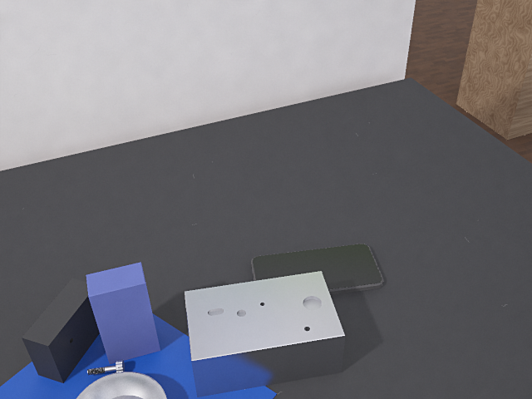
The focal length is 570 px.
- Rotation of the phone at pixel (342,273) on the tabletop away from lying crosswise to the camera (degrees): 9
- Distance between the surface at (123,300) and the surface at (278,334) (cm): 14
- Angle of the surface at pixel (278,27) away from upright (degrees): 0
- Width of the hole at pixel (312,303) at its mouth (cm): 2
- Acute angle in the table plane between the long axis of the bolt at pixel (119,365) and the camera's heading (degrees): 82
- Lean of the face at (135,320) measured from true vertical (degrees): 0
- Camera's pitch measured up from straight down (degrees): 52
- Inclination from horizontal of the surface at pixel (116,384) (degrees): 53
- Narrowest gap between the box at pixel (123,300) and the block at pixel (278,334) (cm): 3
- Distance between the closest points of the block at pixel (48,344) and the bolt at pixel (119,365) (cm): 2
